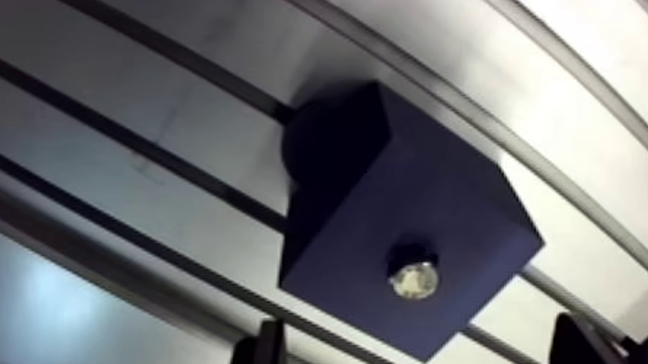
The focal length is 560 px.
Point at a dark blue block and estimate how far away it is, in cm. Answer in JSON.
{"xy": [399, 187], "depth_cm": 19.0}
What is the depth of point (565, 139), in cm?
24.9
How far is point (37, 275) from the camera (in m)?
0.286
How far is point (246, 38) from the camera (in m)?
0.227
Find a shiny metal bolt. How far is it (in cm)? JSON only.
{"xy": [412, 280], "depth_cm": 20.3}
